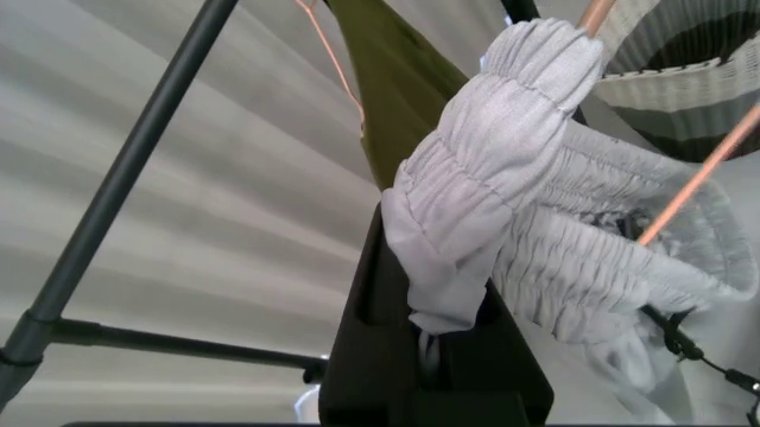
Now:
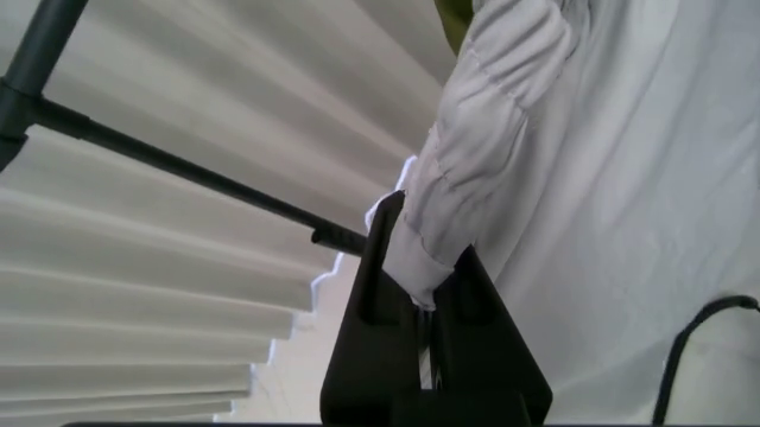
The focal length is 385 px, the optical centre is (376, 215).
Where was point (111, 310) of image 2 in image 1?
out of view
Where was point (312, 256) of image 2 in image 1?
[295, 379]
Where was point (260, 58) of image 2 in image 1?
[226, 204]
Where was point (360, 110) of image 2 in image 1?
[322, 231]
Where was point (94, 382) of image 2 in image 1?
out of view
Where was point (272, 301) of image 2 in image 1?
out of view
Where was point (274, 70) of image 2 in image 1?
[240, 212]
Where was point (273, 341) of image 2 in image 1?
out of view
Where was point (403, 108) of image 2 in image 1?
[361, 221]
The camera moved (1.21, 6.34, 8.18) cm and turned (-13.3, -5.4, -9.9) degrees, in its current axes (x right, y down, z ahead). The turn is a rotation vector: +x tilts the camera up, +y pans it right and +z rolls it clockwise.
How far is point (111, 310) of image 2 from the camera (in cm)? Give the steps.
In image 1: out of view, so can't triangulate
Depth ≈ 120.2 cm
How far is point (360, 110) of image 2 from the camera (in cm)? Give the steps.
In image 1: (322, 231)
Lens distortion: small
Corrected for the turn = (322, 231) rotated by (13.3, 5.4, 9.9) degrees = (364, 135)
Shift in y = 135 - 110 = 25 px
Pixels from centre = 135 - 215 = -80 px
Depth = (focal length · move down - pixels from centre · move ahead) / shift = (385 · 6.34 - (-80) · 8.18) / 25 = (2440.9 - (-654.4)) / 25 = 3095.3 / 25 = 123.8 cm
